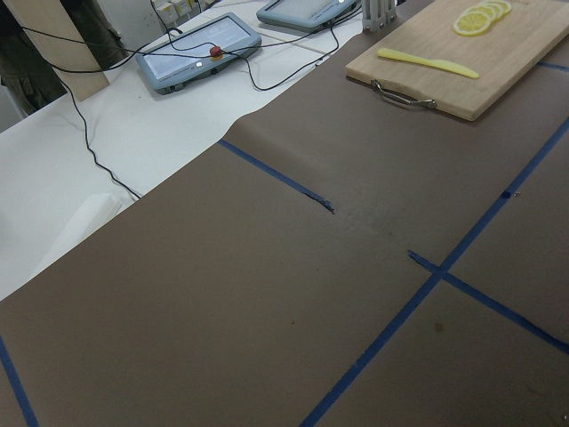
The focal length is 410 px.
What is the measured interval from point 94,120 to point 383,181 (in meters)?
0.774

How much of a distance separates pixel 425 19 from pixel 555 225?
1.534ft

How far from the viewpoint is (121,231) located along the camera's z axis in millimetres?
583

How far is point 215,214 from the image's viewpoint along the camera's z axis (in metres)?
0.565

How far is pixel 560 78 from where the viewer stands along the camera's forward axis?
590 mm

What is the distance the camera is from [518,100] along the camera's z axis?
58.0cm

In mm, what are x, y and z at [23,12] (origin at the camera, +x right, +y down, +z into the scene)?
(-579, -449, 908)

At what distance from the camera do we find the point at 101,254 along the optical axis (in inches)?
22.14

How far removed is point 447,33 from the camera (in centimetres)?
69.3

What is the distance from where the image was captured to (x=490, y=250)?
0.443 meters

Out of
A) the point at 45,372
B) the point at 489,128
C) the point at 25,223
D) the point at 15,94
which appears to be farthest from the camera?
the point at 15,94

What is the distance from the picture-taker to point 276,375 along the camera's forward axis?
407 mm

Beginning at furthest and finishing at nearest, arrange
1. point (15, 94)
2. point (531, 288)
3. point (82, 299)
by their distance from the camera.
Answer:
point (15, 94), point (82, 299), point (531, 288)

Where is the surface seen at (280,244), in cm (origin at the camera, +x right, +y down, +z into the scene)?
(-0.6, 3.5, 51.0)

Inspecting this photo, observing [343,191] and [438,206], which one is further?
[343,191]

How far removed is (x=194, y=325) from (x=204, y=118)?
56.1 cm

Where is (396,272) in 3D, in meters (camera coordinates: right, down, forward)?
(0.122, 0.062, 0.451)

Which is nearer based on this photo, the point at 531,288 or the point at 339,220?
the point at 531,288

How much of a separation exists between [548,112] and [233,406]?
1.767ft

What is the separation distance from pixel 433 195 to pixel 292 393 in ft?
0.936

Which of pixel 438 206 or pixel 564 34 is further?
pixel 564 34

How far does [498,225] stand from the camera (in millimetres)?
461

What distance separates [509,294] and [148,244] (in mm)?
434
